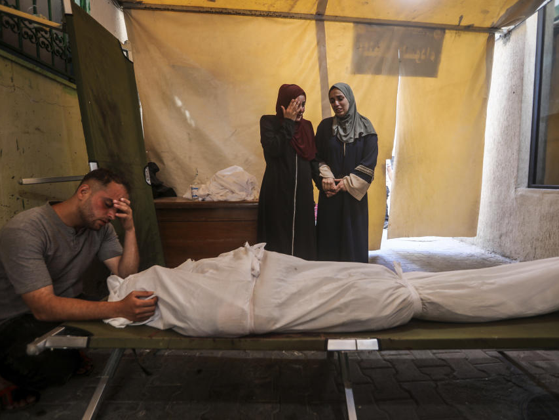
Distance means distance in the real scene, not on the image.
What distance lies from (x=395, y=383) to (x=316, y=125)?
10.3 feet

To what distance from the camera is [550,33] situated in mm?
3619

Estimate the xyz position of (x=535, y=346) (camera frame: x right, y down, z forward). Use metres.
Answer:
(1.00, 0.54, 1.24)

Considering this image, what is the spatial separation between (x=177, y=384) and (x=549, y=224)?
13.0 ft

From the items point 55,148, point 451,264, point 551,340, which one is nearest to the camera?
point 551,340

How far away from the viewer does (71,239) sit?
1.62m

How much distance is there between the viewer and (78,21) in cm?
227

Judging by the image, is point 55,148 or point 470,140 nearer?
point 55,148

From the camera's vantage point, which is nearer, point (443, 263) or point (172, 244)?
point (172, 244)

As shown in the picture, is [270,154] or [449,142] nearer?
[270,154]

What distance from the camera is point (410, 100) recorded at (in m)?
4.16

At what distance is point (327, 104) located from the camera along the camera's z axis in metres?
4.08

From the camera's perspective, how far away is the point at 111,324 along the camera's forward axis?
139 cm

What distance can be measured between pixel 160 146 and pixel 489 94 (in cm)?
433

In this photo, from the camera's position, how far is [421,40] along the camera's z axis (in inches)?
161

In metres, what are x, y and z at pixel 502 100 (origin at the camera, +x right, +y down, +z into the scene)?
(2.98, -1.46, 4.23)

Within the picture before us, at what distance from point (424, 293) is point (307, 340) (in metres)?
0.57

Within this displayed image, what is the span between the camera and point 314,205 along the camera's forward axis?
2726 millimetres

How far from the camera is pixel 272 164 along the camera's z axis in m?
2.69

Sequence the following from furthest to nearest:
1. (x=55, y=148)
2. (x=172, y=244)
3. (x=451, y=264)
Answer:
(x=451, y=264) > (x=172, y=244) > (x=55, y=148)

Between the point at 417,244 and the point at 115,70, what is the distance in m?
4.56

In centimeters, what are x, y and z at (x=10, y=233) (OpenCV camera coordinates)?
(-115, 10, 141)

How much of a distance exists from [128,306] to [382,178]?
3.54 m
